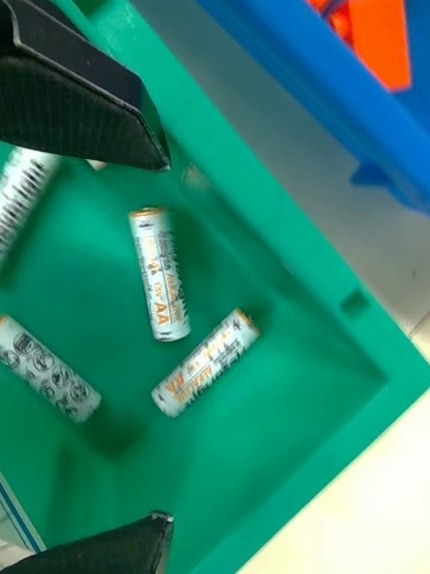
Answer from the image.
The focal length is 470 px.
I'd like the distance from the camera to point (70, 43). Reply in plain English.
Depth: 6.0 centimetres.
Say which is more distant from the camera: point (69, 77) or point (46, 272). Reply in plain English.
My answer is point (46, 272).
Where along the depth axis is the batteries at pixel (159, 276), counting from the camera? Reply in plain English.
Estimated at 18.9 centimetres.
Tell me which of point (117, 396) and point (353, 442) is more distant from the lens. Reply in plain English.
Point (117, 396) lies farther out.
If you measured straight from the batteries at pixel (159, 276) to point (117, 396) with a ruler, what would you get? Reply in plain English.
The distance is about 6.1 centimetres.
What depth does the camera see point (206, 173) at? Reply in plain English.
About 11.0 centimetres from the camera.
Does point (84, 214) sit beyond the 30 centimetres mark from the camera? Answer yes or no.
No.
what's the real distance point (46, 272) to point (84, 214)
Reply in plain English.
Roughly 2.9 centimetres in a straight line.
